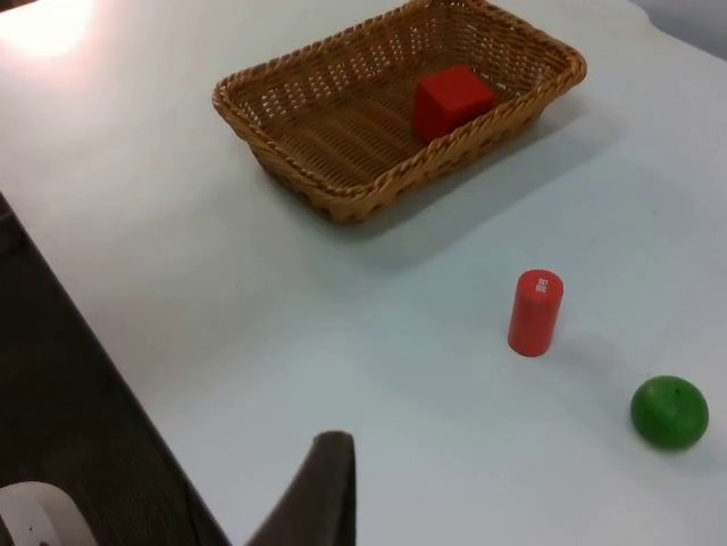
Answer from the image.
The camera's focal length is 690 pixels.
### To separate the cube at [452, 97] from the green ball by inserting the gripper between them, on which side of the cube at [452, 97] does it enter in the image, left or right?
right

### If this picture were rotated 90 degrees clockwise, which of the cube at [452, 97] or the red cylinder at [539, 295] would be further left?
the red cylinder

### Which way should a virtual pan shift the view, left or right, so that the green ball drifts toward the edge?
left

